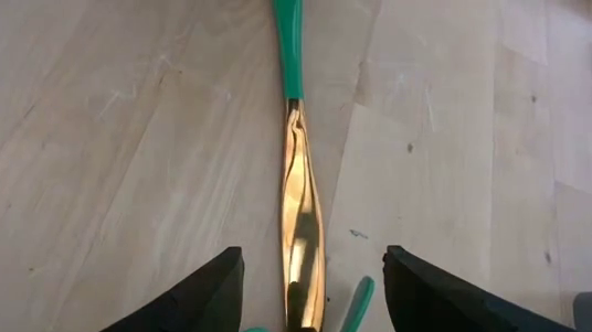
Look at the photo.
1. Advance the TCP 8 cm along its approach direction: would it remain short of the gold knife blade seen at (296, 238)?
no
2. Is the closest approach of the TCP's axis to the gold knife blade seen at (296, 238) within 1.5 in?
yes
